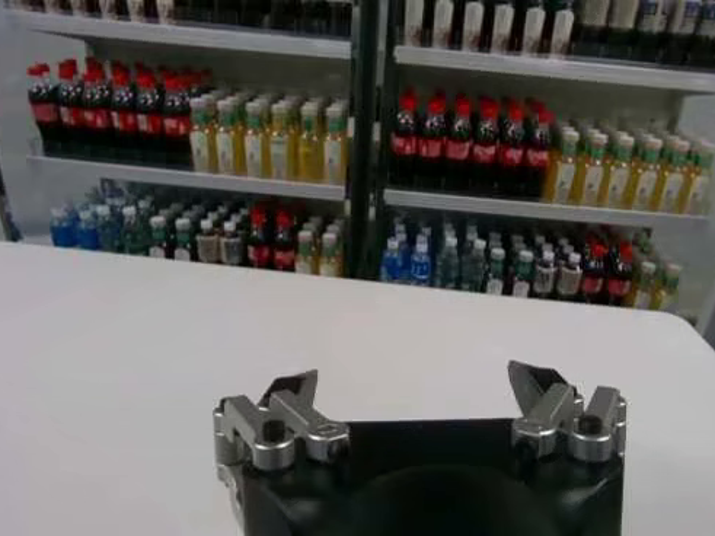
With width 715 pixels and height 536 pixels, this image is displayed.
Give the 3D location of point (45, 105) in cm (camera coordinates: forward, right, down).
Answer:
(137.5, -82.9, -43.4)

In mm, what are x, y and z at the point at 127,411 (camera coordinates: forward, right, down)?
(407, -185, 116)

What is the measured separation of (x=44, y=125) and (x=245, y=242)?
613mm

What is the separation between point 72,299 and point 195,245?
0.93 m

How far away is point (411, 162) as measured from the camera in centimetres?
128.8

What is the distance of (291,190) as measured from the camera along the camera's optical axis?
4.345 feet

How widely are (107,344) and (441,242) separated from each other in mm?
1017

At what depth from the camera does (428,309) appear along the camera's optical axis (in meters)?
0.57

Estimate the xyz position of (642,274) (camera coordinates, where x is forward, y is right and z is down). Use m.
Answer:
(1.268, 0.794, 0.018)

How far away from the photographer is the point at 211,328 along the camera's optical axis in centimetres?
52.0

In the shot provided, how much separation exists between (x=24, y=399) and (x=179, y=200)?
1.28 m

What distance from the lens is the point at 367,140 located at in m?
1.19

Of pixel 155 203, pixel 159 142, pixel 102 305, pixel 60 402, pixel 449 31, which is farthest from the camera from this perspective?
pixel 155 203

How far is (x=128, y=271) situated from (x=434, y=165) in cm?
86.5

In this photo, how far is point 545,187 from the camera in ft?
4.16

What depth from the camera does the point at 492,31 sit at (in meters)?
1.17

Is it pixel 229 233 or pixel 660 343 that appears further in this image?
pixel 229 233

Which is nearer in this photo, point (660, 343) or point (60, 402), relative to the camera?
point (60, 402)

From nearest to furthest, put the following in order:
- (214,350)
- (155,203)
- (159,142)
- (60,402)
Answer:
(60,402) < (214,350) < (159,142) < (155,203)

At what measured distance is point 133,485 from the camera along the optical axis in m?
0.34

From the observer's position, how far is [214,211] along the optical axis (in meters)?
1.58

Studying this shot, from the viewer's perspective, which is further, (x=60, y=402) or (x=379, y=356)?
(x=379, y=356)

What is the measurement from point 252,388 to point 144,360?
11.1cm
